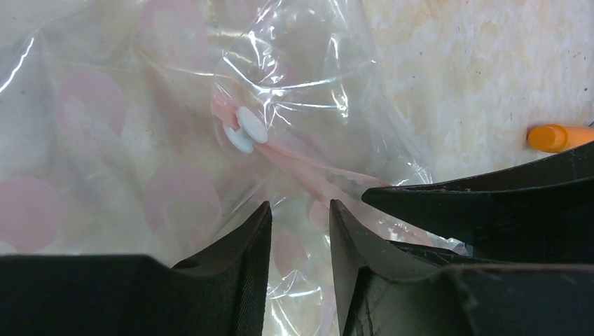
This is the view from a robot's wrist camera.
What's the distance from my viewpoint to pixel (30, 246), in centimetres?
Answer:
11.0 centimetres
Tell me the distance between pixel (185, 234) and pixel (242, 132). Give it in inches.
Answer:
2.2 inches
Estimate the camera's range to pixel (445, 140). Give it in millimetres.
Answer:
246 millimetres
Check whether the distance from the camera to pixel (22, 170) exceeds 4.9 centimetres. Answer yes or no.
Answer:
Yes
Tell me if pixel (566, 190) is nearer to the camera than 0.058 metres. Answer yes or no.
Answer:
No
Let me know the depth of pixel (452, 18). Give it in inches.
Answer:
9.2 inches
